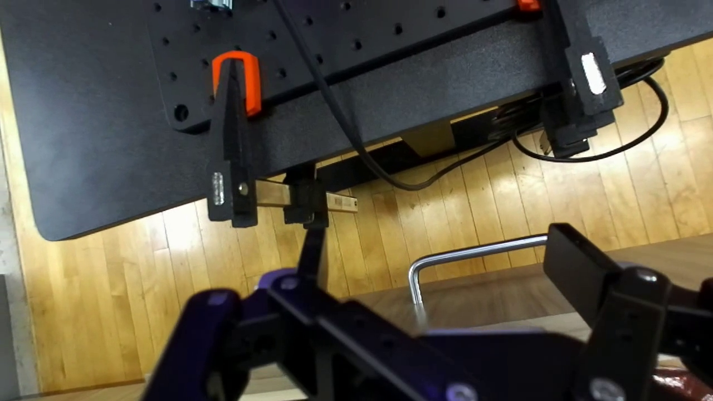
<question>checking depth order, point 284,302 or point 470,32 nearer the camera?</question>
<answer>point 284,302</answer>
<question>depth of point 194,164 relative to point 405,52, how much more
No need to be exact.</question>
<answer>4 cm</answer>
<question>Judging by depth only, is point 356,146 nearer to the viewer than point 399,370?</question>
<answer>no</answer>
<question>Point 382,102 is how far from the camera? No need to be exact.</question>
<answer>24 cm</answer>
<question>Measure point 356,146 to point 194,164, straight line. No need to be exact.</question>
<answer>11 cm</answer>
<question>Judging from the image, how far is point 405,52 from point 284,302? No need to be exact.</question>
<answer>18 cm</answer>
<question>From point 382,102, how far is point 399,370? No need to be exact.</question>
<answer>19 cm</answer>
